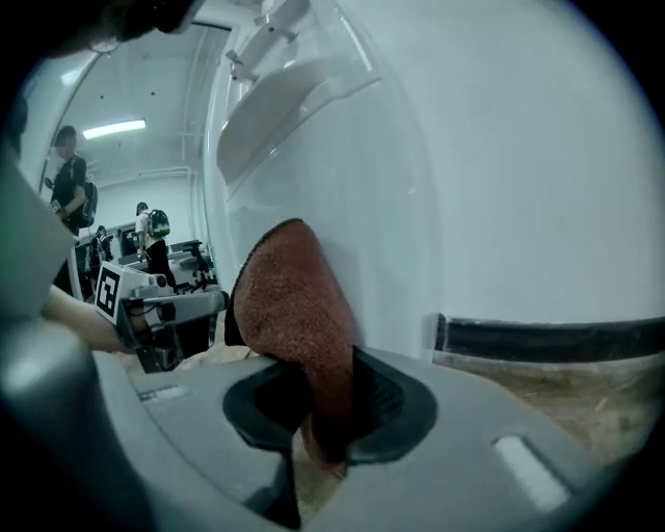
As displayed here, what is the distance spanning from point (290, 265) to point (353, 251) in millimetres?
45

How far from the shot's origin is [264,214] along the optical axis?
16.1 centimetres

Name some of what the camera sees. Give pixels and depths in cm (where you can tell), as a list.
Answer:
- reddish-brown cloth [295, 302]: 8.6 cm
- white water dispenser [500, 156]

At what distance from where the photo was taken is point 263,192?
152 mm

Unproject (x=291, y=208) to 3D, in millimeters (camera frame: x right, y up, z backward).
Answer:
(-37, 53, -133)

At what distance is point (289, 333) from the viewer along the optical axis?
0.078 meters

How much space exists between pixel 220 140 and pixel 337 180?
6.65 inches

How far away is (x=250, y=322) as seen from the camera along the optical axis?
85mm

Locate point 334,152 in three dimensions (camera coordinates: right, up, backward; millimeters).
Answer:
(1, 79, -94)

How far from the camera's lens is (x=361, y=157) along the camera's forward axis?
0.086 m

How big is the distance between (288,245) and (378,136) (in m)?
0.087

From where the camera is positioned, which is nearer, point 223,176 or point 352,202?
point 352,202

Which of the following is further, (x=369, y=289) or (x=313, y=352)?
(x=369, y=289)

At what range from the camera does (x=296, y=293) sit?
88 millimetres

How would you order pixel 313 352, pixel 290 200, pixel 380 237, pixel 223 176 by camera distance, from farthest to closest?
pixel 223 176
pixel 290 200
pixel 380 237
pixel 313 352

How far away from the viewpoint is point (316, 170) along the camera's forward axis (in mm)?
106

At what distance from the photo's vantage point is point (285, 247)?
0.096m

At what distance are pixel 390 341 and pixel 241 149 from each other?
0.818ft
